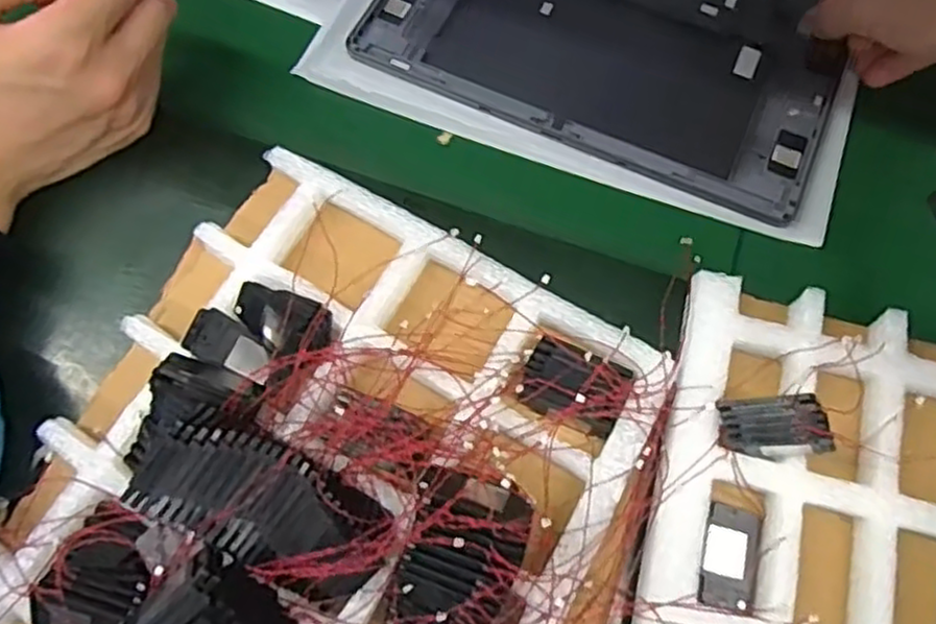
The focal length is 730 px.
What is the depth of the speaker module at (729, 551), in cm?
28.6
